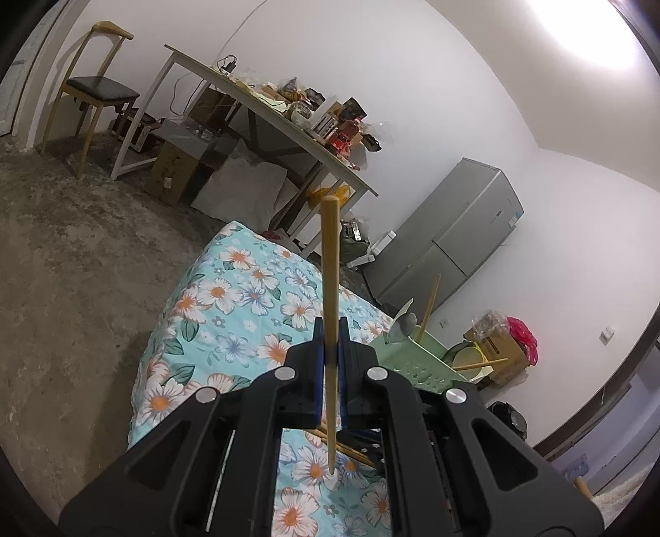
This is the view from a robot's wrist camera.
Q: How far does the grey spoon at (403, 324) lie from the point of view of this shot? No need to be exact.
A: It's 12 inches away.
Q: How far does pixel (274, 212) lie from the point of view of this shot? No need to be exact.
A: It's 64 inches away.
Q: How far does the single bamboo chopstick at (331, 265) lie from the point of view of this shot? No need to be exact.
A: It's 4 inches away.
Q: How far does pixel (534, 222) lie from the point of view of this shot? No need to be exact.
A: It's 74 inches away.
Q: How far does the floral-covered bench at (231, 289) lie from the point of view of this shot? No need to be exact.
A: It's 14 inches away.
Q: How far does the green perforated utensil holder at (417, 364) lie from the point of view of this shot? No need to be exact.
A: It's 13 inches away.
